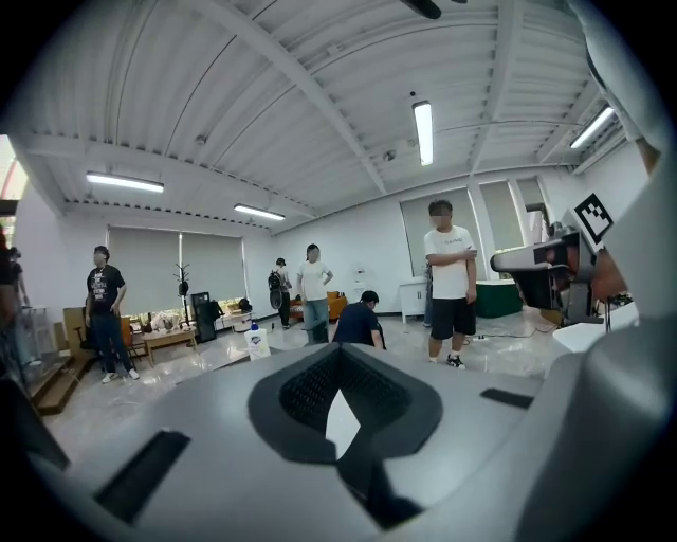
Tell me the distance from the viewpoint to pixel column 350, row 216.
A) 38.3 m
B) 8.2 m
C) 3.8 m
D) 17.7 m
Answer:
C
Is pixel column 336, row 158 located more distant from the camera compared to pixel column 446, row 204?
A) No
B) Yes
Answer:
B
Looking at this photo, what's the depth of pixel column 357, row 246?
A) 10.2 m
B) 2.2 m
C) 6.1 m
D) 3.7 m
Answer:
D
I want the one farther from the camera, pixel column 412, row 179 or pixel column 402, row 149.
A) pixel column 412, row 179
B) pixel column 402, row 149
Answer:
A
